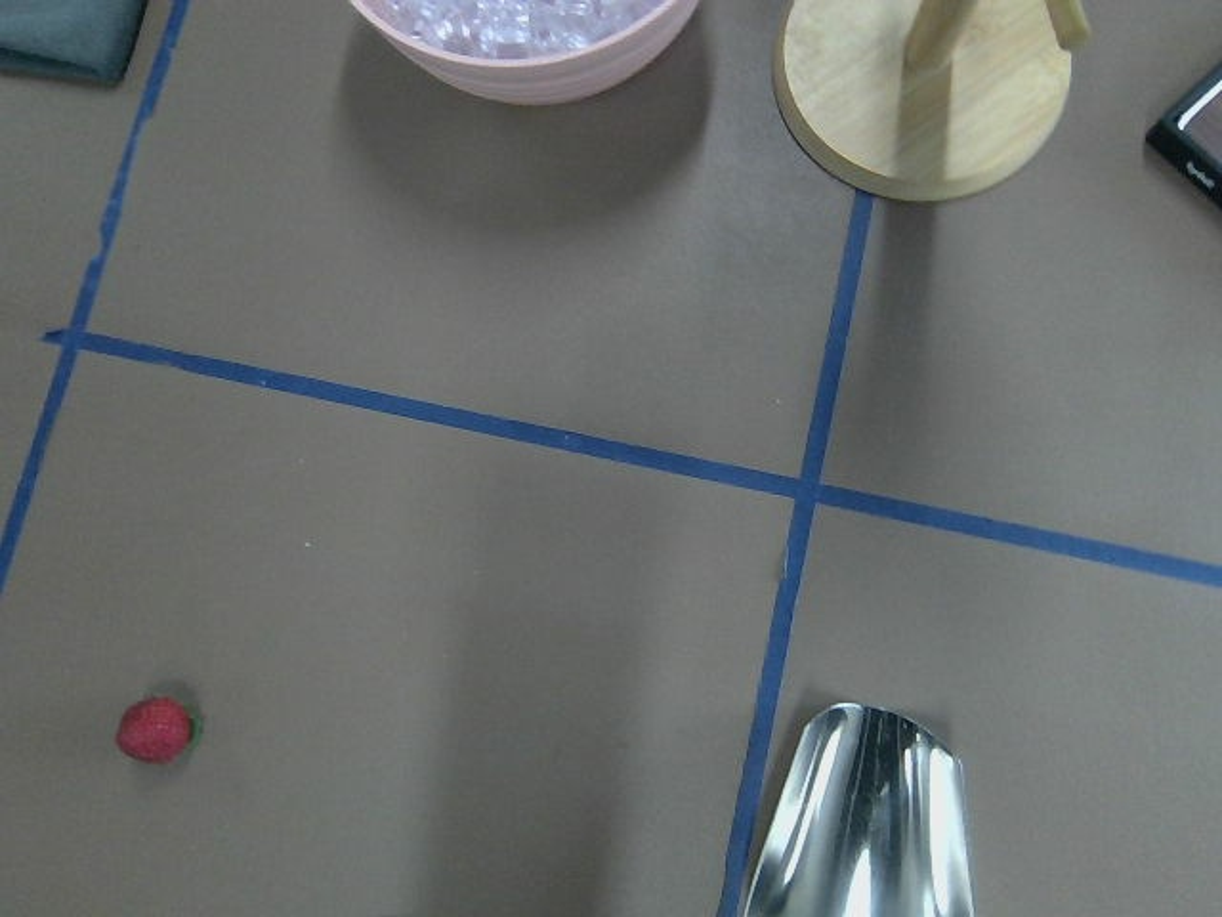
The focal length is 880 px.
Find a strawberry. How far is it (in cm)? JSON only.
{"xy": [155, 728], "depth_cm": 41.9}
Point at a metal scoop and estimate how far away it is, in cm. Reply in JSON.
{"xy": [860, 812], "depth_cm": 39.3}
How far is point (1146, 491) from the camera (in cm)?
42.3
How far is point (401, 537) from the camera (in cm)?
44.9
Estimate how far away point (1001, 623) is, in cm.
41.9
